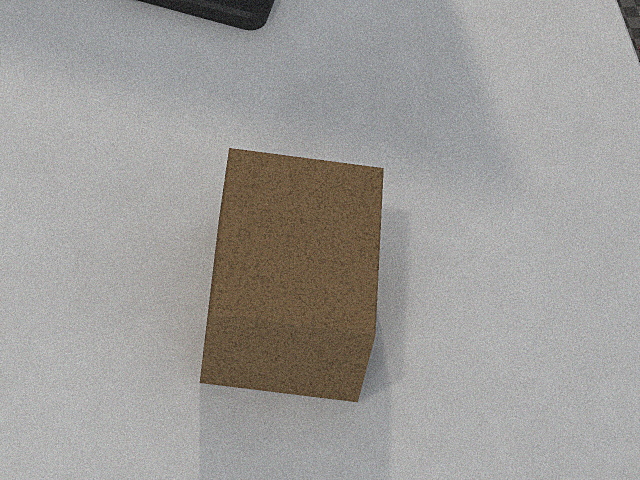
Q: Whats the length of the box near [294, 276]
(in centimeters) Leave out the unit.
A: 9.7
Q: Is the box near [294, 276] small enough across to fit a 2.7 centimeters opening?
A: No.
